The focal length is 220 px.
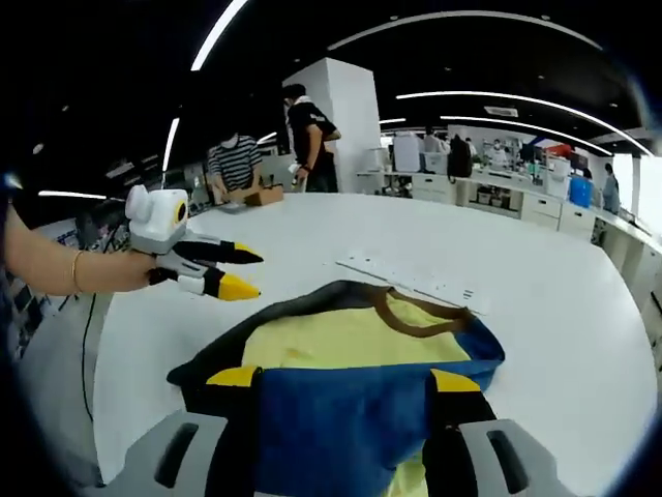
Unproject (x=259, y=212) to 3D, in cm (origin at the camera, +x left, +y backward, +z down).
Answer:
(39.9, -101.1, -27.7)

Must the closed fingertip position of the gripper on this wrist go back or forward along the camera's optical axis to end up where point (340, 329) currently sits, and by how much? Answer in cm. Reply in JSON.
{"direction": "forward", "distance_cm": 14.0}

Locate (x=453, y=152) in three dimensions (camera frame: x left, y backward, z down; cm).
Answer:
(-110.9, -171.8, -113.3)

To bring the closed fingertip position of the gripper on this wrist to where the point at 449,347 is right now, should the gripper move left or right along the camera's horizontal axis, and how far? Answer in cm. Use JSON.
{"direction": "right", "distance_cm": 11.1}

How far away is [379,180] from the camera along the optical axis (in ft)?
9.382

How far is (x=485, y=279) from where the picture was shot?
32.7 centimetres

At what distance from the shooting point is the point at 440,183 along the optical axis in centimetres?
191.8

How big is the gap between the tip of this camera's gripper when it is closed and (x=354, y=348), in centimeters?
11.4

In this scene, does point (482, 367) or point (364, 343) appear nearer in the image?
point (482, 367)

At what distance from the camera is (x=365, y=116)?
2.744m

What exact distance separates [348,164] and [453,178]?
144.5 cm

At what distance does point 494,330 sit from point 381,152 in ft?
8.727

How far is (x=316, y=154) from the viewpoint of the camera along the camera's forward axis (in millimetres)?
1348

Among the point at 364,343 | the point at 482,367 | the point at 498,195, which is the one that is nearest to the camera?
the point at 482,367

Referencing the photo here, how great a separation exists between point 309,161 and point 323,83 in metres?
2.033

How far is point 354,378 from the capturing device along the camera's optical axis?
0.148 meters

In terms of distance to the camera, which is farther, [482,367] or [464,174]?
[464,174]

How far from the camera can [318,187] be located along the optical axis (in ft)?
4.995

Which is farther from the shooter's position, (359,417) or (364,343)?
(364,343)

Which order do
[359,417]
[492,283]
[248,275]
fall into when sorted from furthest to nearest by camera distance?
1. [248,275]
2. [492,283]
3. [359,417]

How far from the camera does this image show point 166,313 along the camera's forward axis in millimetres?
333

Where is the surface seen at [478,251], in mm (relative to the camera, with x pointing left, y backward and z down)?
(-308, -419, -40)

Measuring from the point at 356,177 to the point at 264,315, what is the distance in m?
2.917

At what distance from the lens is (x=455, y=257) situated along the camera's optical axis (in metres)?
0.405

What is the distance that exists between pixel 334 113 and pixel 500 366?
3.113 metres

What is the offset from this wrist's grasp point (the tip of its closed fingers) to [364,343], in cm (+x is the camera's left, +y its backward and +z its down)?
(-1.7, -11.6, 3.1)

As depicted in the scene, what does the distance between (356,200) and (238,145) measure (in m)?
1.115
